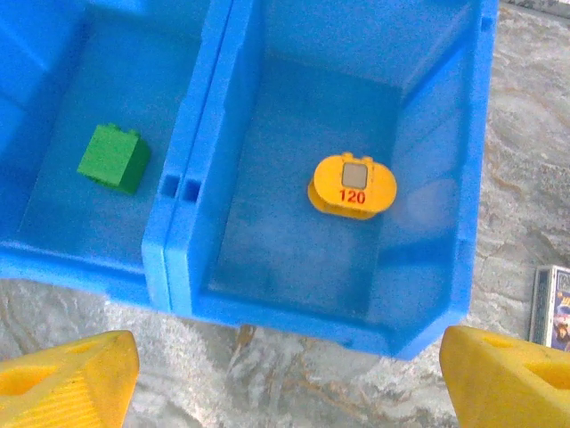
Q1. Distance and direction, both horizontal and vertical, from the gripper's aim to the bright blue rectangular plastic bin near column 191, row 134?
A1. 4.9 centimeters left and 3.4 centimeters up

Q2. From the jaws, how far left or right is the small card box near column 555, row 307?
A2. 21.3 centimeters right

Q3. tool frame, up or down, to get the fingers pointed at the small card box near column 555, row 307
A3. down

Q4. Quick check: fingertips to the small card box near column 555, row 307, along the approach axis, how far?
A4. 14.5 centimeters

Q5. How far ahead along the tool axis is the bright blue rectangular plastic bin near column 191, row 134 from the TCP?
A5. 10.6 centimeters

